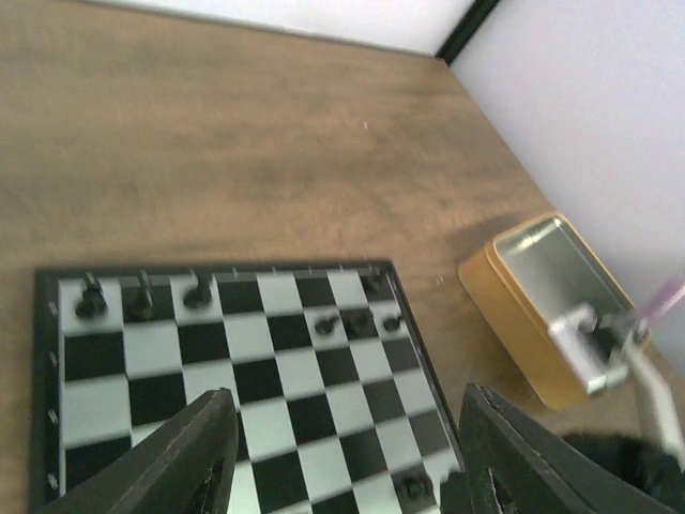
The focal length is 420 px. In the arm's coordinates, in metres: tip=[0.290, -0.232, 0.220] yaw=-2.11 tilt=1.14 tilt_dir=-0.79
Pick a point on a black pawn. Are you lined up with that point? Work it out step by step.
Black pawn: at (91, 305)
Where the gripper would land if lowered straight down: (184, 511)
Gap right in the picture ~ -0.082 m
Gap up in the picture ~ 0.101 m
Picture right, in the arm's axes = (cos(yaw), sin(yaw)) = (cos(-2.11), sin(-2.11)) = (-0.513, -0.858)
Picture up, in the arm's axes = (-sin(yaw), cos(yaw)) = (0.858, -0.513)
Move = gap right * picture right + gap up * picture up = -0.082 * (-0.513, -0.858) + 0.101 * (0.858, -0.513) = (0.129, 0.019) m
Goal = tip + move = (0.290, -0.232) + (0.129, 0.019) = (0.419, -0.213) m
Length of the move = sqrt(0.129**2 + 0.019**2) = 0.130 m
Lined up (within 0.02 m)? 0.130 >= 0.02, so no
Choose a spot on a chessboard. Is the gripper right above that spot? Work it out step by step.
Chessboard: at (313, 343)
Where the gripper would land if lowered straight down: (184, 511)
Gap right in the picture ~ 0.068 m
Gap up in the picture ~ 0.113 m
Picture right, in the arm's axes = (cos(yaw), sin(yaw)) = (cos(-2.11), sin(-2.11)) = (-0.513, -0.858)
Picture up, in the arm's axes = (-sin(yaw), cos(yaw)) = (0.858, -0.513)
Move = gap right * picture right + gap up * picture up = 0.068 * (-0.513, -0.858) + 0.113 * (0.858, -0.513) = (0.062, -0.116) m
Goal = tip + move = (0.290, -0.232) + (0.062, -0.116) = (0.352, -0.348) m
Length of the move = sqrt(0.062**2 + (-0.116)**2) = 0.132 m
Lined up (within 0.02 m)? 0.132 >= 0.02, so no
